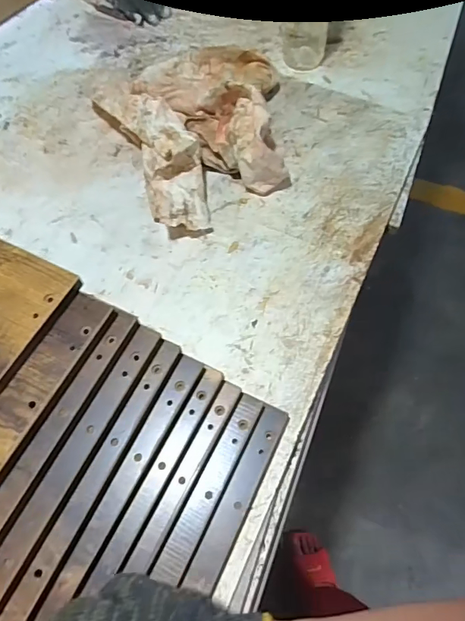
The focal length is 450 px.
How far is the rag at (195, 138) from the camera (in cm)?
54.7
